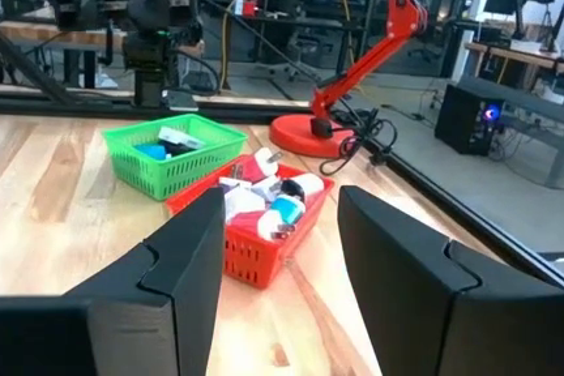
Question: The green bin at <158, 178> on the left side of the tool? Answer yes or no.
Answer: Yes.

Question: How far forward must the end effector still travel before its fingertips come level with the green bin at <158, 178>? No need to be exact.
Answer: 33 cm.

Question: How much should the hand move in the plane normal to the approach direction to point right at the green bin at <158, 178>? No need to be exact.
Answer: Left: 12 cm, down: 15 cm.

